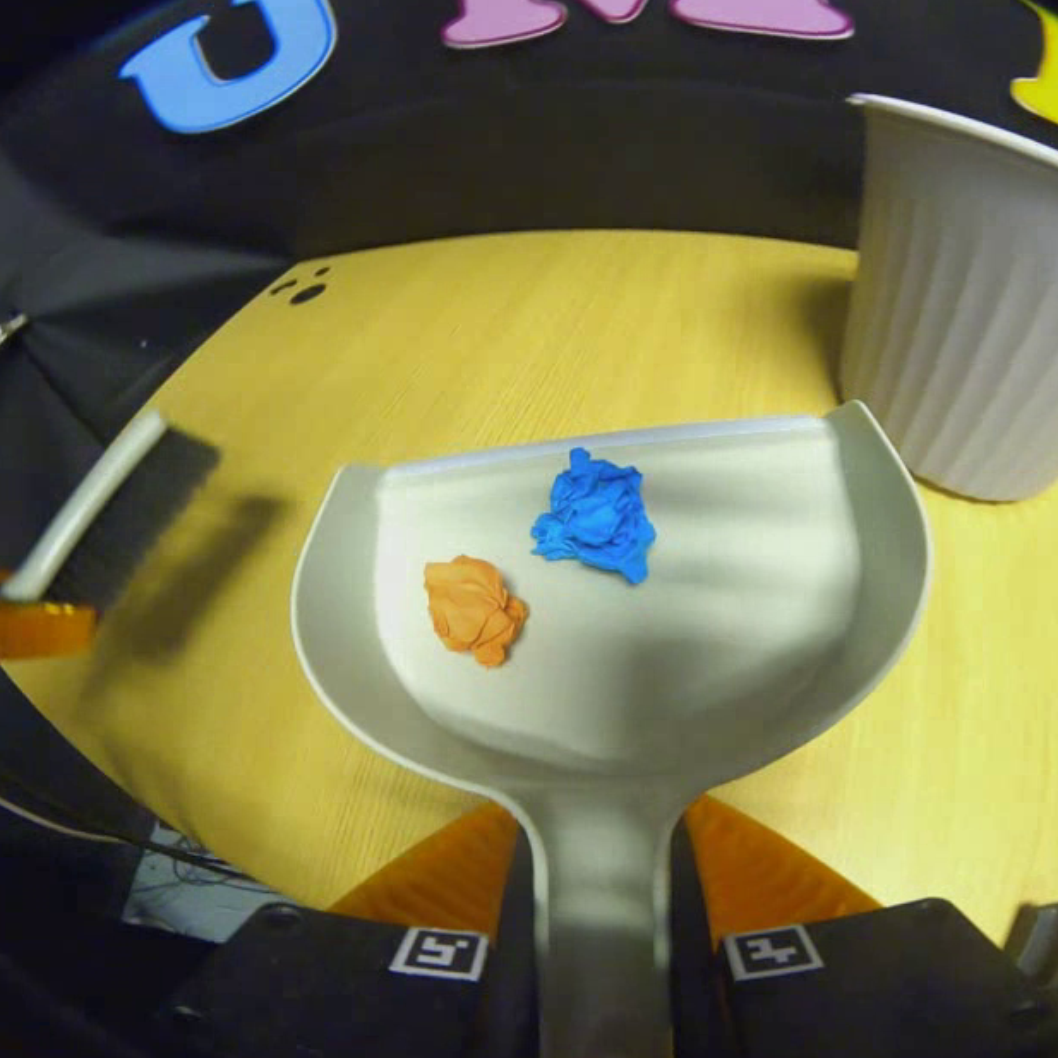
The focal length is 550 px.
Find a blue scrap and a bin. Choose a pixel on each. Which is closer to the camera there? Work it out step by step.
Blue scrap: at (594, 515), depth ≈ 17.7 cm
Bin: at (1010, 319), depth ≈ 14.9 cm
Depths: 14.9 < 17.7
Answer: bin
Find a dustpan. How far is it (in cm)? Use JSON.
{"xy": [702, 611], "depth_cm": 16.8}
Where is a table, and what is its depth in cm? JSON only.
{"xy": [1045, 731], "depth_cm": 16.4}
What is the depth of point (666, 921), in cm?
7.5
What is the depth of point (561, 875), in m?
0.094
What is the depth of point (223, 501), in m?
0.293
